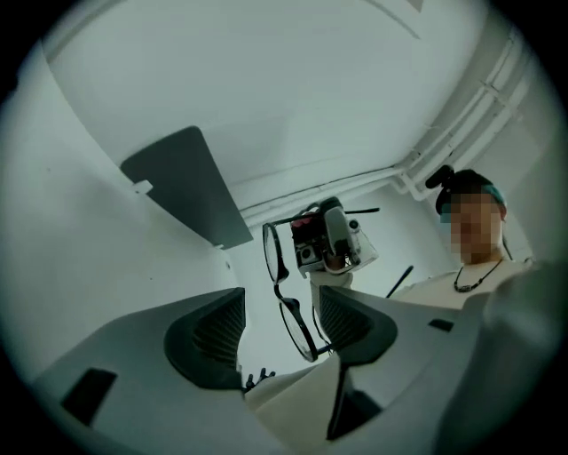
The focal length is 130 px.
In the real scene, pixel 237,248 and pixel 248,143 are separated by 81 centimetres, point to point.
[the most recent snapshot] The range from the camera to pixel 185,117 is 26 centimetres.
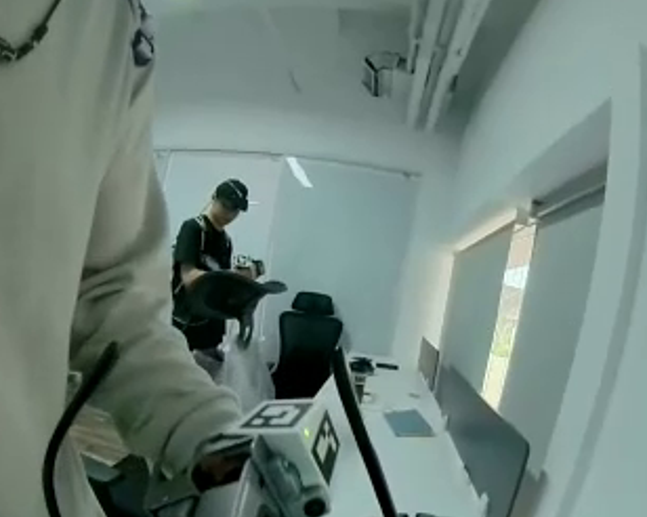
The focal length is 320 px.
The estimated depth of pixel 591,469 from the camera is 33 centimetres.
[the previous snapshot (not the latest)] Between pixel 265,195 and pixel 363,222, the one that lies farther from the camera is pixel 363,222.
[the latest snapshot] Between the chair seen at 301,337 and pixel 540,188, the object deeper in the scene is the chair seen at 301,337.
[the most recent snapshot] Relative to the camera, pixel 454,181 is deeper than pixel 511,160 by 131 centimetres.
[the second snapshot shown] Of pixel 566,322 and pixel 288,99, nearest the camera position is pixel 566,322.
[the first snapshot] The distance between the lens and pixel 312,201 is 91 centimetres.
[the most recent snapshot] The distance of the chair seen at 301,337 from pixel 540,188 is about 192 centimetres.
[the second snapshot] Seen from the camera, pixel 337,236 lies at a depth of 271 centimetres.
